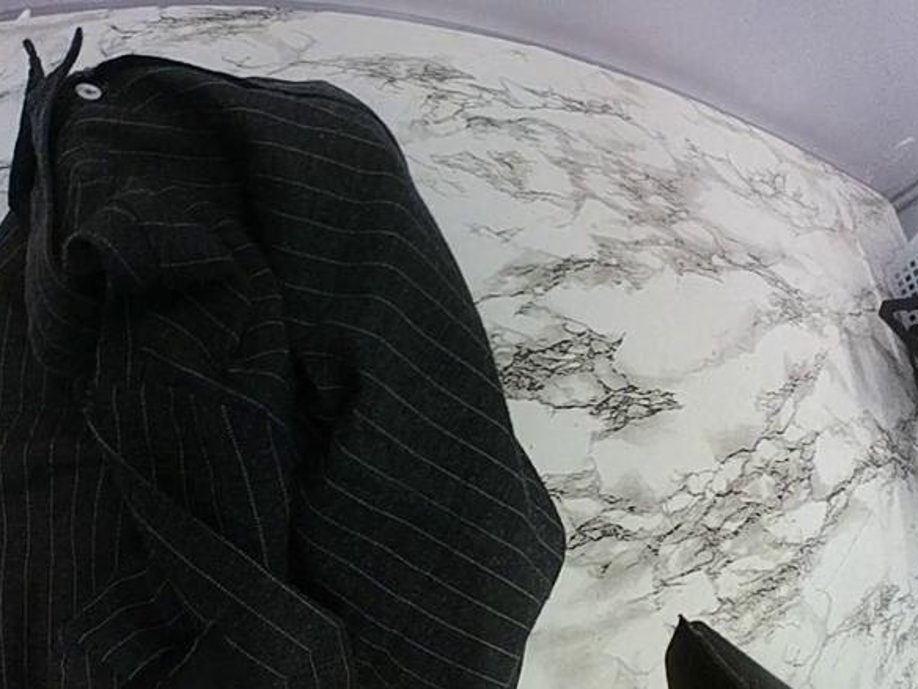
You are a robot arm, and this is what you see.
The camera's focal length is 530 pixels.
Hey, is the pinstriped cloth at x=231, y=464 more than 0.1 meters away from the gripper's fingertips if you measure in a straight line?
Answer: no
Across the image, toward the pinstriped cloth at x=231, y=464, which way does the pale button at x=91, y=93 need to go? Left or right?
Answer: right
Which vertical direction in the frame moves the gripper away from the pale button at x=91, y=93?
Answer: down
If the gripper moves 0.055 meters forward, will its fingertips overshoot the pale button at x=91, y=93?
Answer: no
